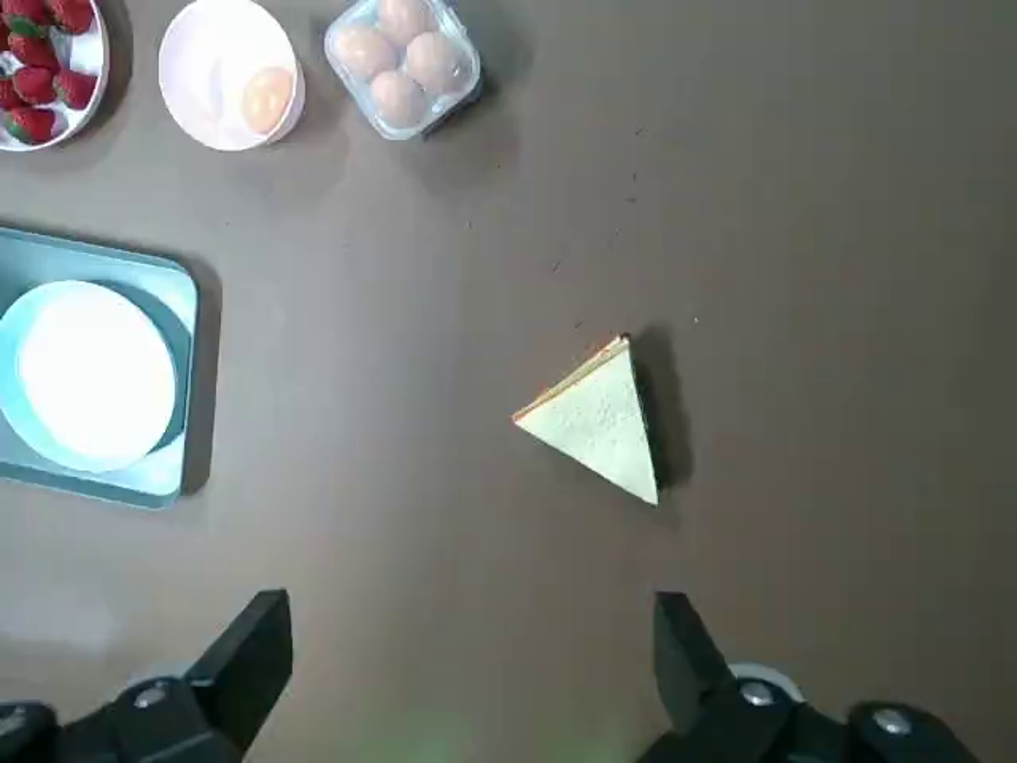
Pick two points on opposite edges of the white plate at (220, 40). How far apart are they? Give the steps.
Physical span ≈ 11.9 cm
Edge pixels: (159, 75), (302, 75)
Span in the image = 302 − 159 = 143 px
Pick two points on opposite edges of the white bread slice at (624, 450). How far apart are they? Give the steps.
Physical span ≈ 12.8 cm
Edge pixels: (569, 377), (657, 494)
Span in the image = √((657 − 569)² + (494 − 377)²) = 146 px
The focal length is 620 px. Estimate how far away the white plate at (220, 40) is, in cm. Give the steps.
Depth = focal length × physical span ÷ span in the image = 620 × 11.9 ÷ 143 = 51.6 cm
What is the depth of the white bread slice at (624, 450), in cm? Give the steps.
Depth = focal length × physical span ÷ span in the image = 620 × 12.8 ÷ 146 = 54.4 cm
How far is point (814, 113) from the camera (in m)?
0.507
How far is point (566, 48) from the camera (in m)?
0.514
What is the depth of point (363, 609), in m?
0.633
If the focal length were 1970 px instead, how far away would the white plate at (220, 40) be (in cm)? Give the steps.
Depth = focal length × physical span ÷ span in the image = 1970 × 11.9 ÷ 143 = 163.9 cm
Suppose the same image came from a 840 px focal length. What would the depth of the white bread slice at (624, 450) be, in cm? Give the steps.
Depth = focal length × physical span ÷ span in the image = 840 × 12.8 ÷ 146 = 73.6 cm
